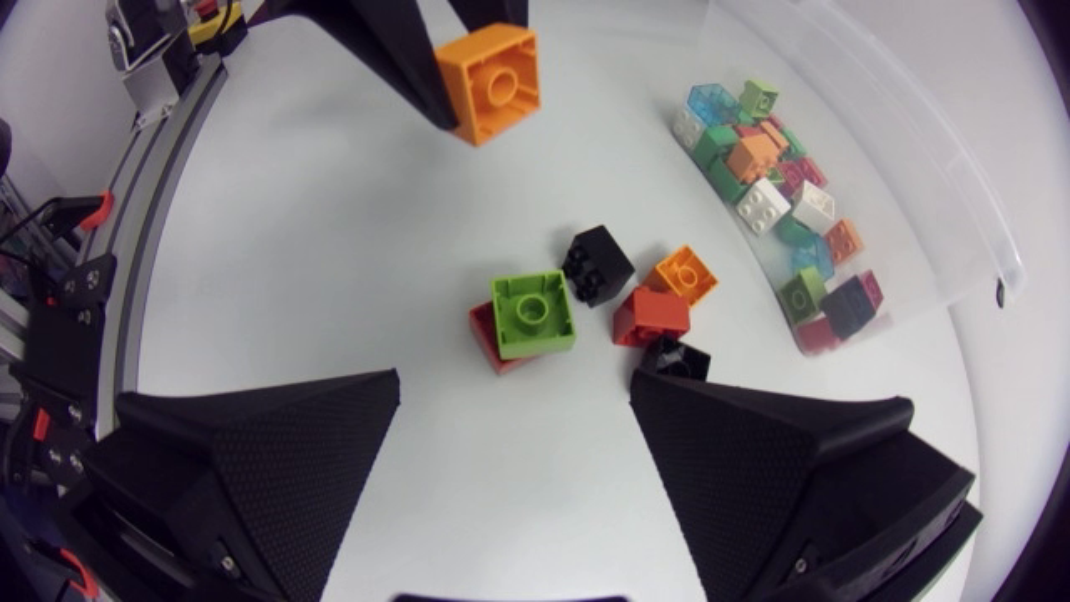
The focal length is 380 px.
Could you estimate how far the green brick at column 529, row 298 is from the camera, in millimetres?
The green brick at column 529, row 298 appears at a camera distance of 161mm.
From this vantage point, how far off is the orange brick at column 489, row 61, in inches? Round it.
The orange brick at column 489, row 61 appears at a camera distance of 4in.
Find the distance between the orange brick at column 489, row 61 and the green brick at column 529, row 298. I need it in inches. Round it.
The distance of the orange brick at column 489, row 61 from the green brick at column 529, row 298 is about 4in.
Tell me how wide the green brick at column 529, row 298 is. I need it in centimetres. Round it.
For the green brick at column 529, row 298, the width is 3cm.
